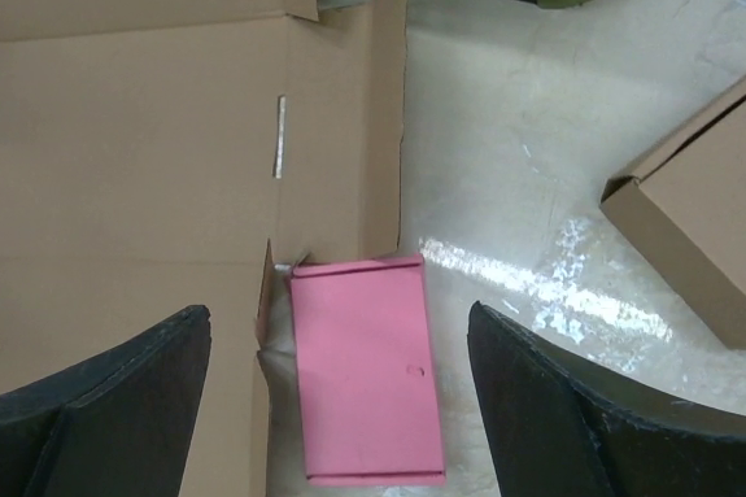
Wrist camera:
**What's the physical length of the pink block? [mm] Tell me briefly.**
About 128 mm.

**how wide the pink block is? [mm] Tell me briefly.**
roughly 79 mm

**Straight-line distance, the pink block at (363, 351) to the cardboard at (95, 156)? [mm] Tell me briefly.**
About 254 mm apart.

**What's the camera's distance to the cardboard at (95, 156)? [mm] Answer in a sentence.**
Its depth is about 386 mm.

